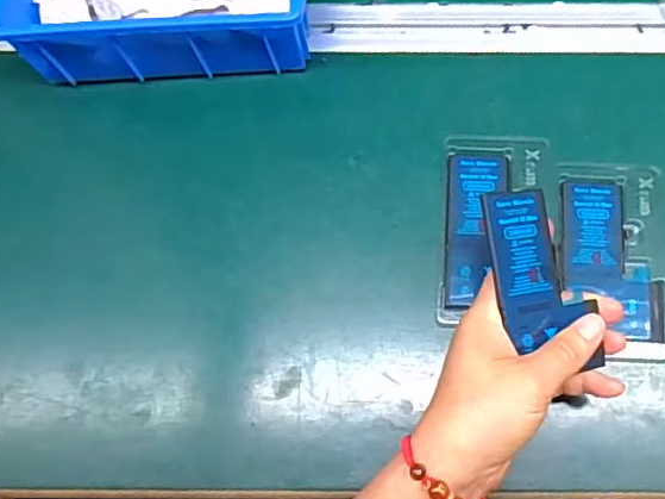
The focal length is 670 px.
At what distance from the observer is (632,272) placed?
39.7 centimetres

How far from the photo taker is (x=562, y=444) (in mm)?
378

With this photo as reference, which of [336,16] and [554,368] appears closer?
[554,368]

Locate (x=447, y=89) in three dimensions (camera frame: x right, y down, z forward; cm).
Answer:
(8.0, -10.9, 44.8)

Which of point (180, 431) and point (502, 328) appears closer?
point (502, 328)

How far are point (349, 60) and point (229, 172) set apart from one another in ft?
0.382

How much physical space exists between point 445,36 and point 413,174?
11.7 centimetres

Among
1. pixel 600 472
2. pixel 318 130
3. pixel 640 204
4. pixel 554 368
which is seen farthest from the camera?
pixel 318 130

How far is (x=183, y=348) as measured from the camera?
0.433 metres

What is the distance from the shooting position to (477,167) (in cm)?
42.9

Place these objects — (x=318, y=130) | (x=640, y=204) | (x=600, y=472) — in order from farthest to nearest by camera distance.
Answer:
(x=318, y=130) → (x=640, y=204) → (x=600, y=472)

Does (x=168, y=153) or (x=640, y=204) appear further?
(x=168, y=153)

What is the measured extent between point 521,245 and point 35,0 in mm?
357

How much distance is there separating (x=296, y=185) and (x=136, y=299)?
0.409 ft

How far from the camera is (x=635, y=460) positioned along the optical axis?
0.369 m

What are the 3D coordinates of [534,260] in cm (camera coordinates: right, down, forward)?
(11.0, 0.6, 34.8)

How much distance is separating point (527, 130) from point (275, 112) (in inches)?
6.82

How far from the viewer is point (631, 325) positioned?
0.384 metres

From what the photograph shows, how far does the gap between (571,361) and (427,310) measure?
11.0 centimetres

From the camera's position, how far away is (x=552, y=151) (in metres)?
0.424

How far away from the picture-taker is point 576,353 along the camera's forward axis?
323 millimetres

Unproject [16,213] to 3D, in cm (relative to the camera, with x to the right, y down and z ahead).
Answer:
(-20.4, -2.4, 47.7)

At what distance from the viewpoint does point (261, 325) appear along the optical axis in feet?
1.413
